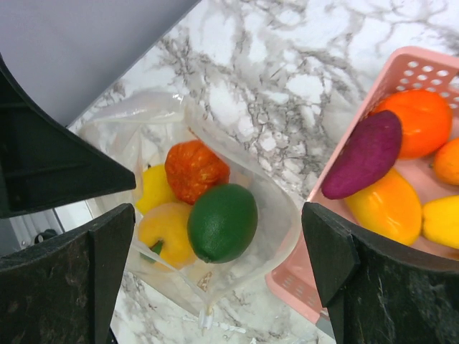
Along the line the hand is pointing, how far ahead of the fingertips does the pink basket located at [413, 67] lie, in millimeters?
~199 mm.

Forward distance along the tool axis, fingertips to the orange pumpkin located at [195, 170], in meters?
~0.116 m.

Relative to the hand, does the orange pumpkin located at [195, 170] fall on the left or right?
Left.

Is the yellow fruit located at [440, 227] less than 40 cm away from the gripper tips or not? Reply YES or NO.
YES.

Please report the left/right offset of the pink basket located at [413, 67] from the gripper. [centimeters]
Right 21.0 cm.

